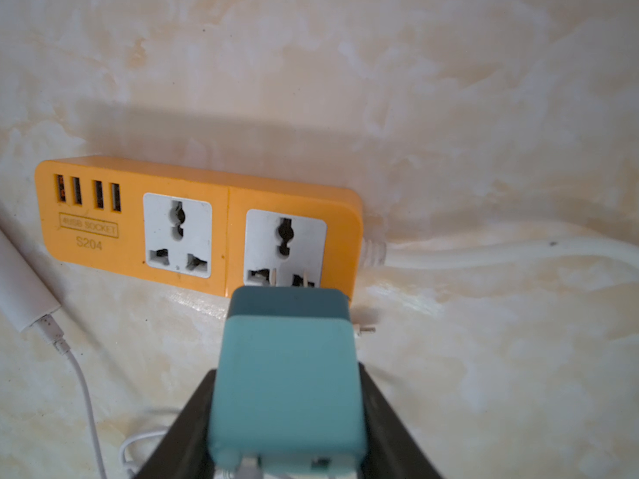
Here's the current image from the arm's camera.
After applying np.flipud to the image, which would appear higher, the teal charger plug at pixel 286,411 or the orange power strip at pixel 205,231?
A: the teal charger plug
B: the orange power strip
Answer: A
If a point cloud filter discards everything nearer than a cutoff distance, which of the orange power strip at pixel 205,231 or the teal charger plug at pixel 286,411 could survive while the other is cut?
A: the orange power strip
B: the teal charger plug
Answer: A
